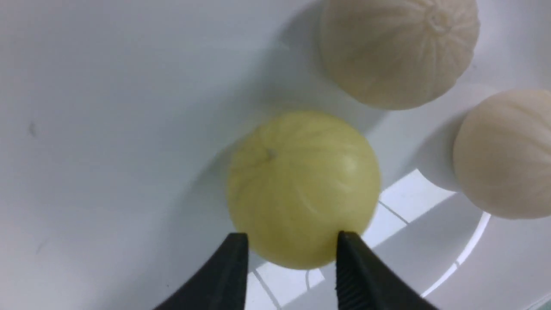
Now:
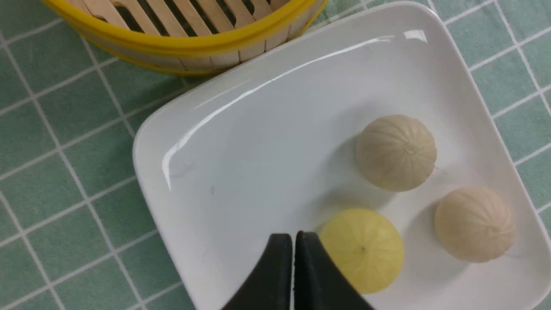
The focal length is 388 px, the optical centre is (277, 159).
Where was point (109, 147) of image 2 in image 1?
out of view
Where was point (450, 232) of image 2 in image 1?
[489, 176]
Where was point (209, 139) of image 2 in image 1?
[6, 21]
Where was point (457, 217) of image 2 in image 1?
[505, 150]
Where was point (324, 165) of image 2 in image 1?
[262, 64]
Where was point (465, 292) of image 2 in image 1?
[487, 250]
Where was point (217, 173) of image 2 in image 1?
[41, 93]
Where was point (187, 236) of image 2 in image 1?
[0, 224]
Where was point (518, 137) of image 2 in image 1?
out of view
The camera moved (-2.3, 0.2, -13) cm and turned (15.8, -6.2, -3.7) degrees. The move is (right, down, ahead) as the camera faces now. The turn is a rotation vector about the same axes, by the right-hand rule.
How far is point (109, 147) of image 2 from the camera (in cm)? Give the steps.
Same point in image 1: out of view, so can't triangulate
Estimated depth: about 27.4 cm
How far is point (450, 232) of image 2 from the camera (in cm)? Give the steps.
Same point in image 1: (489, 176)
Lens distortion: small
Corrected for the turn = (489, 176) rotated by (-15.8, 6.2, 3.7) degrees = (557, 310)
Shift in x = 557 - 450 = 107 px
Pixels from centre = 557 - 277 = 280 px
Depth = (focal length * move right - pixels from centre * move ahead) / shift = (388 * (-2.3) - 280 * (-13)) / 107 = (-892.4 - (-3640)) / 107 = 2747.6 / 107 = 25.7 cm
